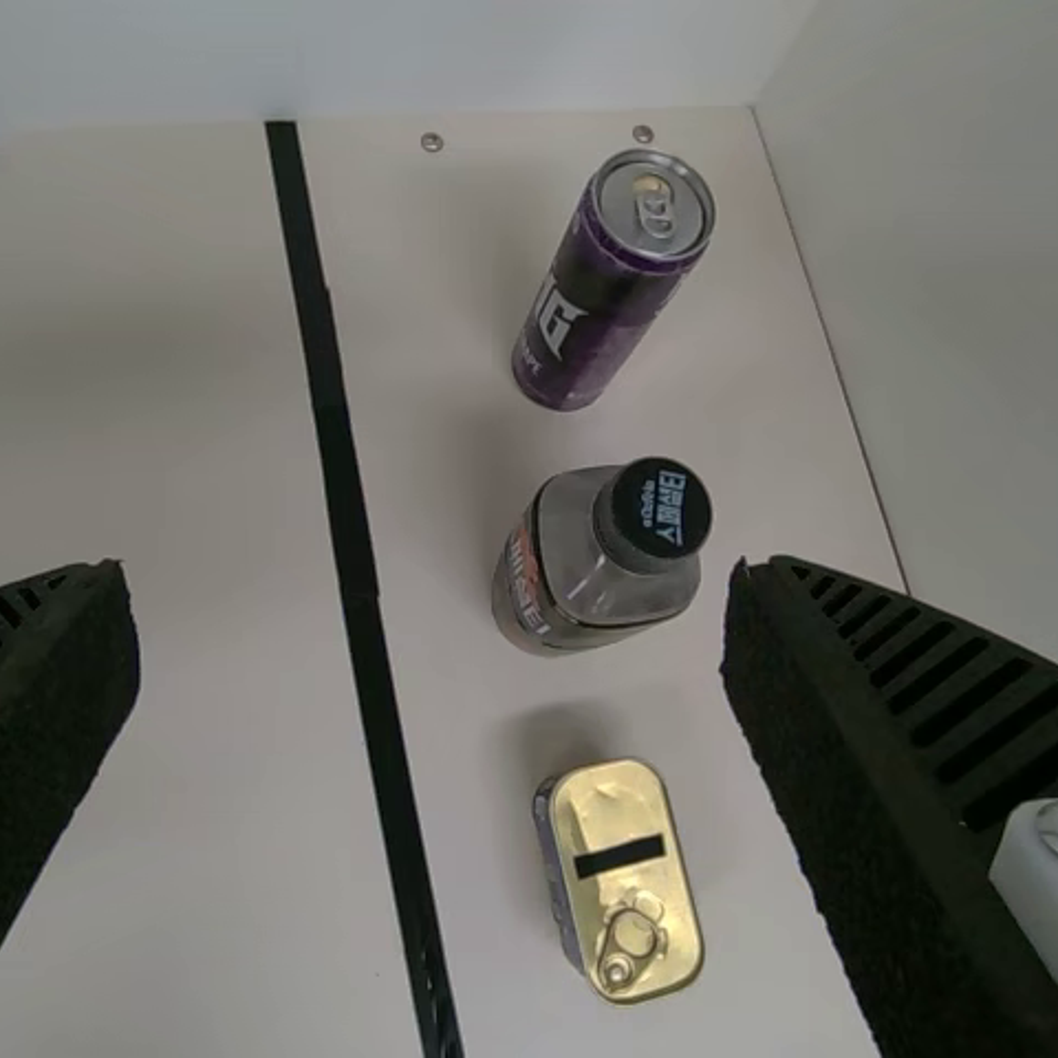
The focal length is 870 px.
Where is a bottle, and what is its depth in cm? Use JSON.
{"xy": [602, 554], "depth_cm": 32.2}
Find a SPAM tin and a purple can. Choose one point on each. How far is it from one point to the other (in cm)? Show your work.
SPAM tin: at (622, 880), depth ~ 38.3 cm
Purple can: at (613, 274), depth ~ 36.4 cm
Gap across the image ~ 26.3 cm
Depth gap = 38.3 - 36.4 = 1.9 cm
Distance = sqrt(gap across the image**2 + depth gap**2) = sqrt(26.3**2 + 1.9**2) = 26.4 cm
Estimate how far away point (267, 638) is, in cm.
42.8
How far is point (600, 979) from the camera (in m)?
0.37
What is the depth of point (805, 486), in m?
0.51
